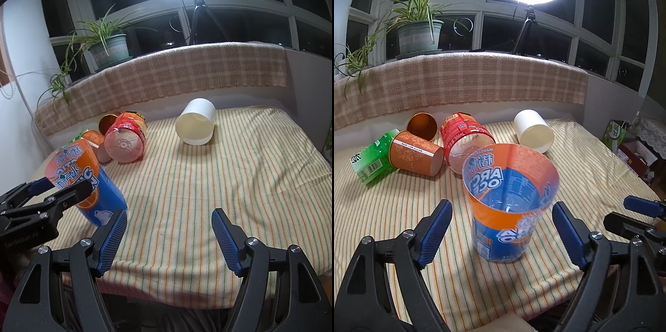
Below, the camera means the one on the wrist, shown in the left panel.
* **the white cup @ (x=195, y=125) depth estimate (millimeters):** 277
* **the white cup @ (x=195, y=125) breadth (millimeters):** 68
